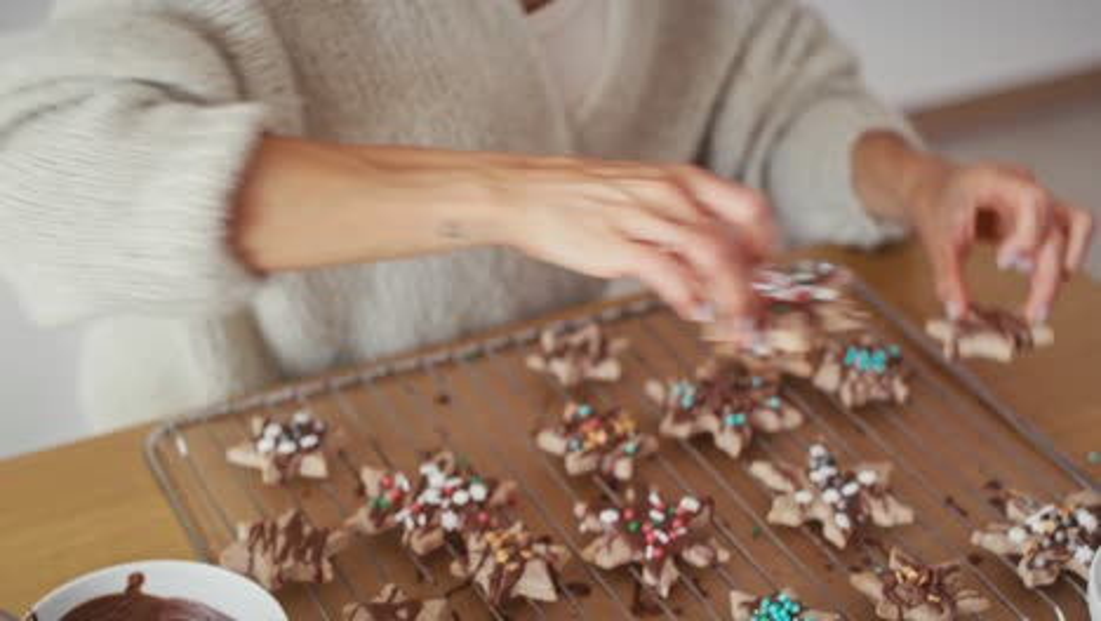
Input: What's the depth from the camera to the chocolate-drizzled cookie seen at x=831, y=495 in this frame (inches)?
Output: 32.6
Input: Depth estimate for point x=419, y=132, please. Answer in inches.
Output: 38.1
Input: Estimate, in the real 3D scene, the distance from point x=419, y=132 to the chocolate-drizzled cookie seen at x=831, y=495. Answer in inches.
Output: 11.2
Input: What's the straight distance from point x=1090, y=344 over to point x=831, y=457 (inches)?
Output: 6.6
